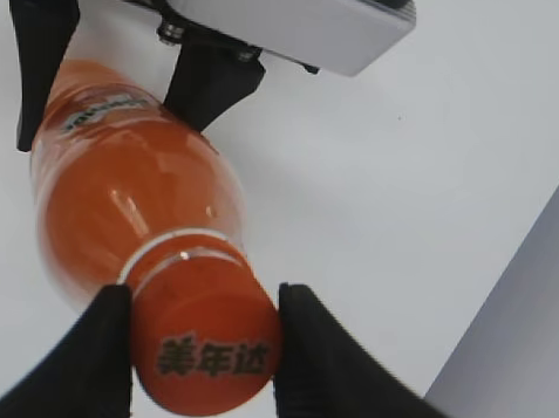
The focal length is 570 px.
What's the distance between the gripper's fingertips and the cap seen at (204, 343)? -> about 17 millimetres
